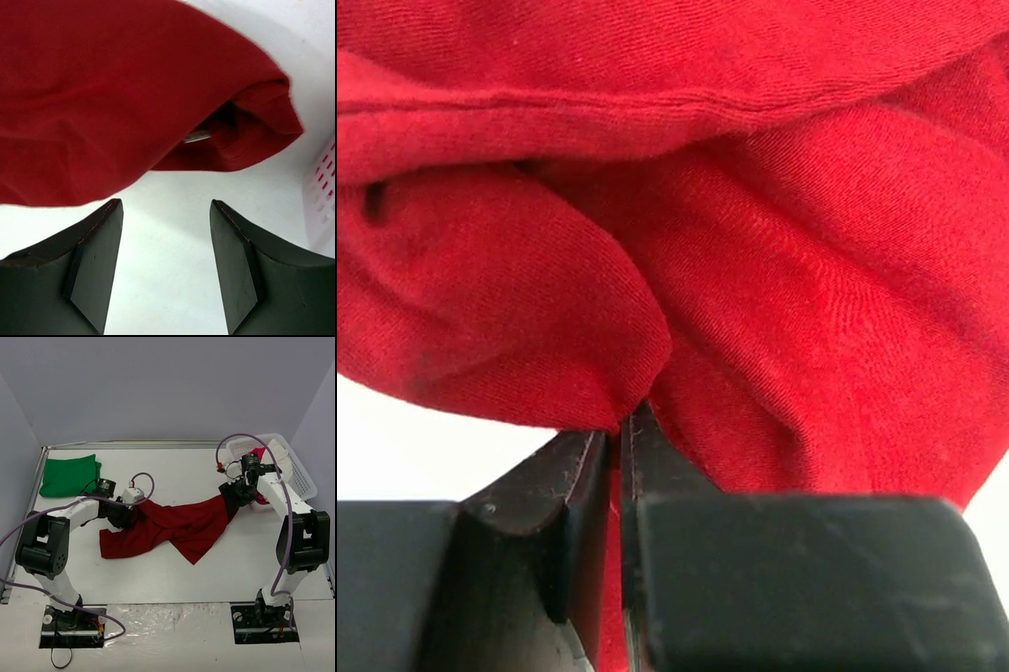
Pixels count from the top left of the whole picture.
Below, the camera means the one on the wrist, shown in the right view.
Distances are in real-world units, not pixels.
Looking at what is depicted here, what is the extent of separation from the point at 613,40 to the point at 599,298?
0.05 m

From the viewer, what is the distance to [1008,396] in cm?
15.1

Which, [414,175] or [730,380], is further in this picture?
[730,380]

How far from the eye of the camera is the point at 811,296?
13.6cm

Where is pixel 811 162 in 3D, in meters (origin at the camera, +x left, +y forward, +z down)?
(-0.030, 0.120, -0.037)

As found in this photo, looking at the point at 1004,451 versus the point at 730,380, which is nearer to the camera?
the point at 730,380

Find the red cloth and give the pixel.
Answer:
(659, 252)

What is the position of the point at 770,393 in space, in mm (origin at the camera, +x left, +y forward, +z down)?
(-23, 131, 14)

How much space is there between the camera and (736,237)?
0.13m

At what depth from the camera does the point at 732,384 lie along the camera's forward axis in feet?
0.44

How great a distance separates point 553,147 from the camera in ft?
0.32

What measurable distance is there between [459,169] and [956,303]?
117 millimetres

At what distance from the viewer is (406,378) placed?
102mm

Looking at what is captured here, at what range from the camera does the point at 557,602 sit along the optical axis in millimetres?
60

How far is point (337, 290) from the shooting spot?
98mm

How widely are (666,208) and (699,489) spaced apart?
6.9 centimetres

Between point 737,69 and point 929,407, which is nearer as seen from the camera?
point 737,69

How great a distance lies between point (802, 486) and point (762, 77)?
94mm
